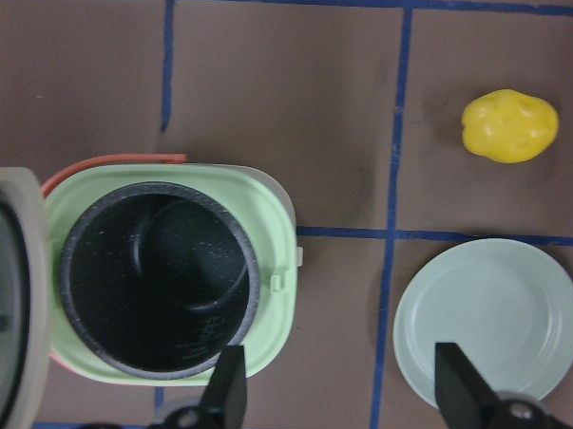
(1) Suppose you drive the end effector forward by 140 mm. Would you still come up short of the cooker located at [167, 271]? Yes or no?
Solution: yes
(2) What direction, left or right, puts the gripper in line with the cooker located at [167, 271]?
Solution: left
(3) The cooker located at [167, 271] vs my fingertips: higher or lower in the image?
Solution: higher
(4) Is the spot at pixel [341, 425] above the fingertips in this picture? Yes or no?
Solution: no
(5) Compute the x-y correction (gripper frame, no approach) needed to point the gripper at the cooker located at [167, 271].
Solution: 140 mm left and 26 mm down
